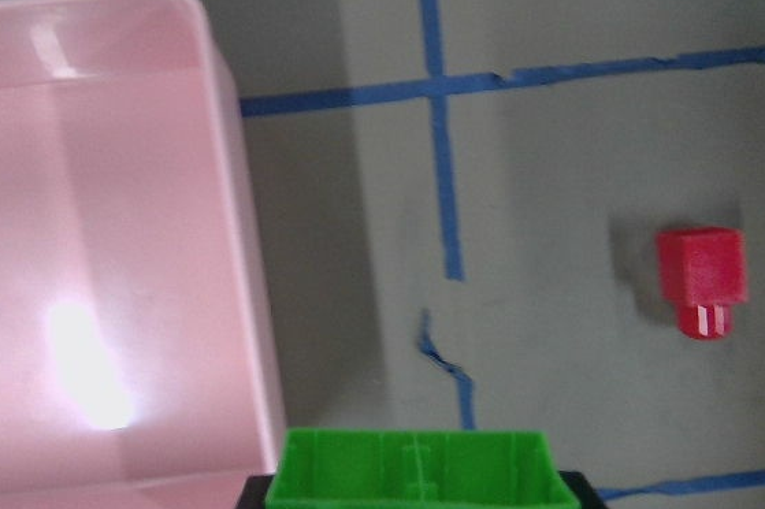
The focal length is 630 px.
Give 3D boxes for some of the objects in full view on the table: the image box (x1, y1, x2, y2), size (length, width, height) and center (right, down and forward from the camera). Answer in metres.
1. red plastic block: [657, 227, 747, 339], [0.059, 0.038, 0.033], [0.167, 0.015, 0.345] m

